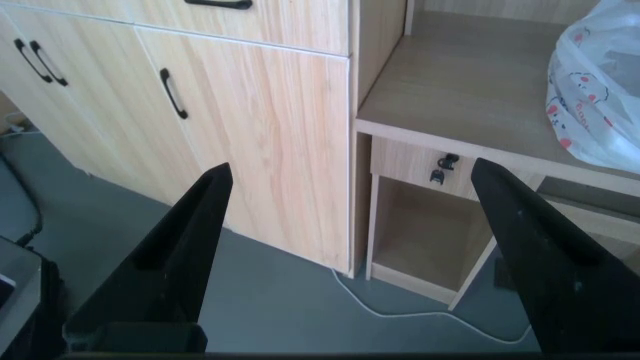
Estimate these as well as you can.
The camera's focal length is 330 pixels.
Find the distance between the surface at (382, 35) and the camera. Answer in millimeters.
Its depth is about 589mm.
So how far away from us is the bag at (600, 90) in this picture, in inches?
Depth: 18in.
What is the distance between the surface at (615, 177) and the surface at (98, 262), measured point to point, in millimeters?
I'd say 1402mm.
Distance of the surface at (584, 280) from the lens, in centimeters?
The surface at (584, 280) sits about 8cm away.
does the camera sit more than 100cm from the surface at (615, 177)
no
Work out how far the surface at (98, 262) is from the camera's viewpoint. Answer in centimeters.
Looks like 114cm.
